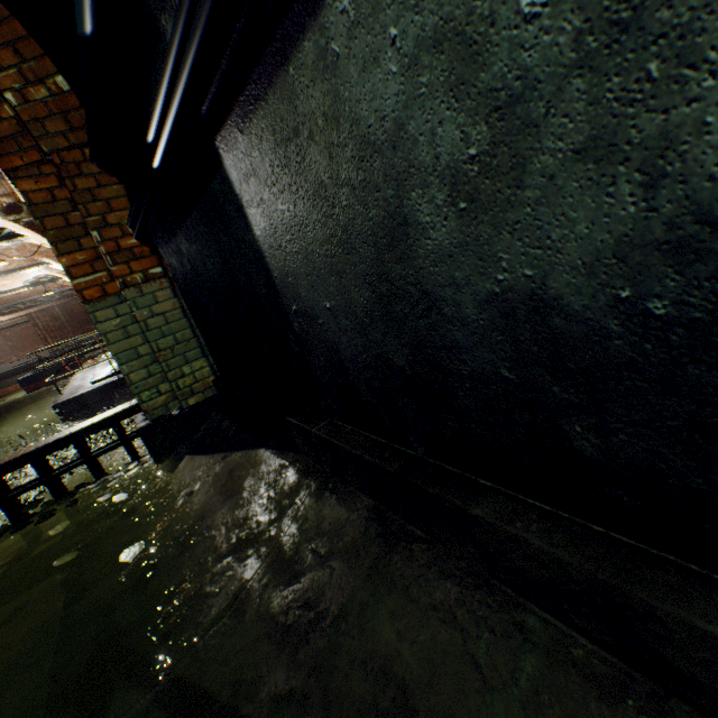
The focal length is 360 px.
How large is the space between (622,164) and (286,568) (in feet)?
5.36

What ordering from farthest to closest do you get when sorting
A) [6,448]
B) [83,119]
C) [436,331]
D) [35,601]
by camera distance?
[6,448] > [83,119] > [35,601] > [436,331]

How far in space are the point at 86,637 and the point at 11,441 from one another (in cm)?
3781

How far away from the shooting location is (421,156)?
712 millimetres

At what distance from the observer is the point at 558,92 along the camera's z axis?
1.64ft

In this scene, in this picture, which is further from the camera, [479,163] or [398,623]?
[398,623]

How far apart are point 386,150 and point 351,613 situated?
1329 millimetres

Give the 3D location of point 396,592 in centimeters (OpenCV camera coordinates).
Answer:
(11, 72, 110)

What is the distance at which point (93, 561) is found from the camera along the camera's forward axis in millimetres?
2275

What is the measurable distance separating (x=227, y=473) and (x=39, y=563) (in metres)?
1.78

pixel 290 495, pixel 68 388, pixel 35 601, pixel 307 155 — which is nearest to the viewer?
pixel 307 155

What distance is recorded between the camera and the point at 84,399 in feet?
29.7

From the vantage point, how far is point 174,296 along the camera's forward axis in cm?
309

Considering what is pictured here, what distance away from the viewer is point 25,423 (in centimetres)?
3453

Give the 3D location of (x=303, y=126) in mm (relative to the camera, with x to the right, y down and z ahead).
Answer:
(-146, -612, 943)

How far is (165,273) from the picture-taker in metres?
3.04

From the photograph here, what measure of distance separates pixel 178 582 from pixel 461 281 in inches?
78.1

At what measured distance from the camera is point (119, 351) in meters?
3.02

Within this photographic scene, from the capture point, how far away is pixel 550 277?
62cm

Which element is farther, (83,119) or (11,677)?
(83,119)

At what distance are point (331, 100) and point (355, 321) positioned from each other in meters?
0.59

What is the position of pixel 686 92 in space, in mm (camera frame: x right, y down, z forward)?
(374, -305, 410)

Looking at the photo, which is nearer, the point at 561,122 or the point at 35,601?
the point at 561,122
